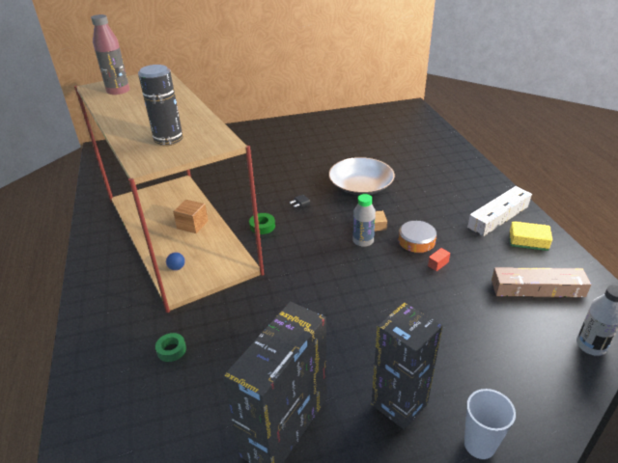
**Question:** What's the z-distance of point (480,458) from the camera? Roughly is fine. Spell it out.
**Answer:** seven hundred ninety-five millimetres

**Question:** Looking at this photo, what's the depth of the can at (417,236)? Roughly is fine. Spell it out.
**Answer:** one thousand one hundred seventy-six millimetres

**Question:** what is distance of the ball at (175,261) to the camera
Roughly is fine. Spell it out.
**Answer:** one thousand one hundred nineteen millimetres

**Question:** Camera-to-bowl at (361,176) range? Roughly is fine. Spell it out.
**Answer:** one thousand four hundred forty-five millimetres

**Question:** What distance separates the bottle at (602,321) from the camera? Roughly is fine. Spell it out.
**Answer:** eight hundred ninety-four millimetres

